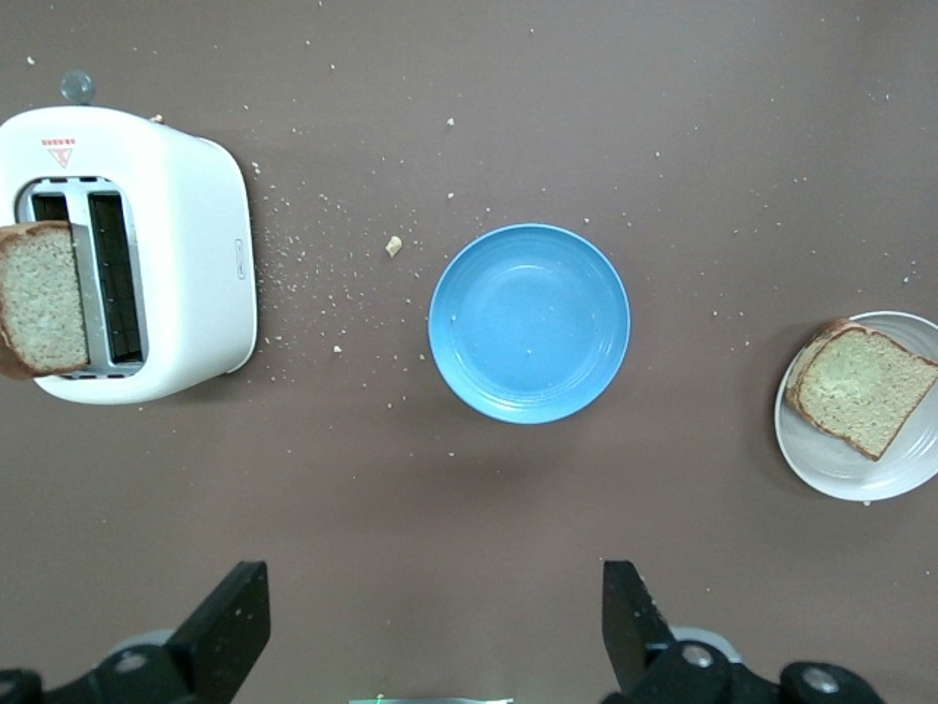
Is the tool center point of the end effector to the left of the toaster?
No
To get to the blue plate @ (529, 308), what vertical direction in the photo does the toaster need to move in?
Down
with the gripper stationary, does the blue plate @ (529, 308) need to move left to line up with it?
Yes
